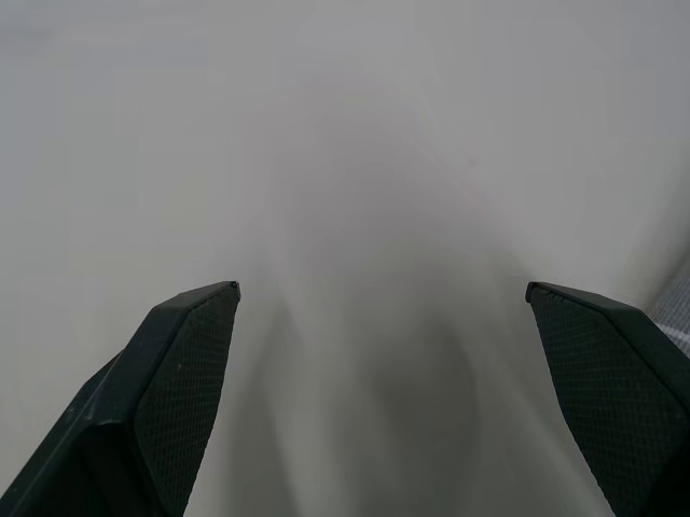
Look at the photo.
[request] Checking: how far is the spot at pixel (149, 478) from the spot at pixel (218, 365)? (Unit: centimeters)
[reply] That's roughly 3.1cm.
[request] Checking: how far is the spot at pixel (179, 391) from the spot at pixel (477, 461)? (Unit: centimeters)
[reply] That's roughly 6.7cm.
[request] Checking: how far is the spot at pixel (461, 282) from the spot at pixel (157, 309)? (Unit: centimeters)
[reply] That's roughly 8.0cm.
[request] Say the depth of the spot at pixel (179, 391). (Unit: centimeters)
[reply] I'd estimate 7.0cm.
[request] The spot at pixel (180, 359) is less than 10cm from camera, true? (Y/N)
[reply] Y.
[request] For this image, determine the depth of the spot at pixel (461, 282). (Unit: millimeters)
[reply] 120mm.
